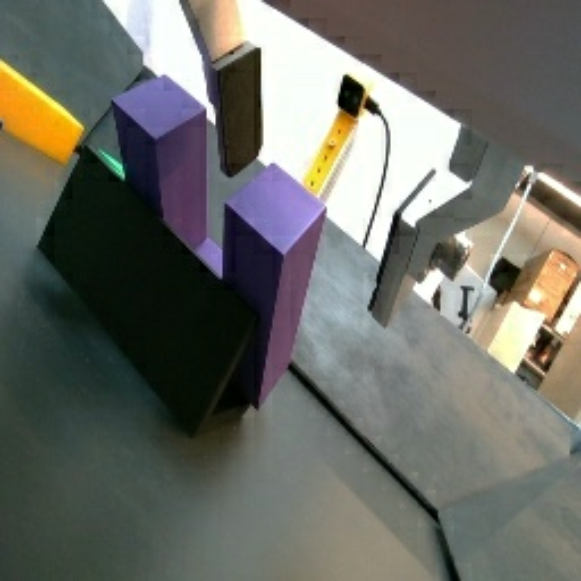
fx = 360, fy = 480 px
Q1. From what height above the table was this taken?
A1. About 6.9 centimetres

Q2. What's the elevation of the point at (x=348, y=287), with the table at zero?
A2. About 9.6 centimetres

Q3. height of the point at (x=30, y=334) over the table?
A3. About 0.0 centimetres

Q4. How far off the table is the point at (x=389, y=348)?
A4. About 7.6 centimetres

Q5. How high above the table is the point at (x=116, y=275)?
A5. About 1.9 centimetres

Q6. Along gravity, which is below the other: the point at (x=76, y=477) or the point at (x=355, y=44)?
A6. The point at (x=76, y=477)

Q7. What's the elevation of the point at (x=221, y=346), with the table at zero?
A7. About 3.1 centimetres

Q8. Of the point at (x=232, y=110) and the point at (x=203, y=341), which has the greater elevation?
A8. The point at (x=232, y=110)

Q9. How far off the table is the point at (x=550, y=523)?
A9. About 6.1 centimetres

